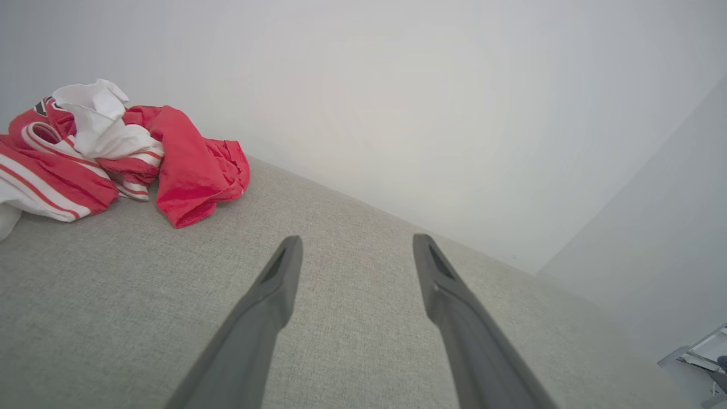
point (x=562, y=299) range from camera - 46.1 cm
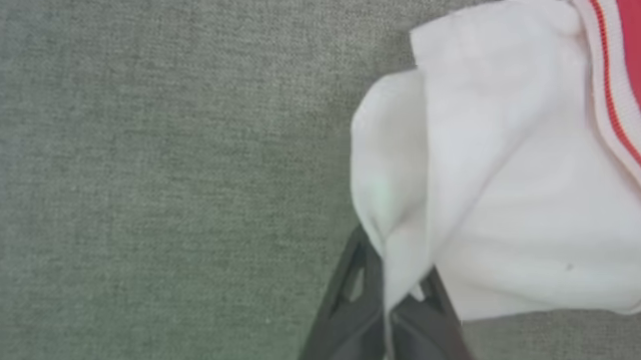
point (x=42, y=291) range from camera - 13.0 cm
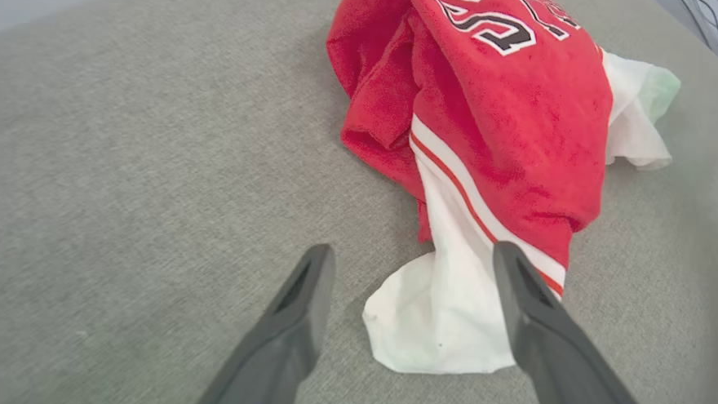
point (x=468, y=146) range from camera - 18.0 cm
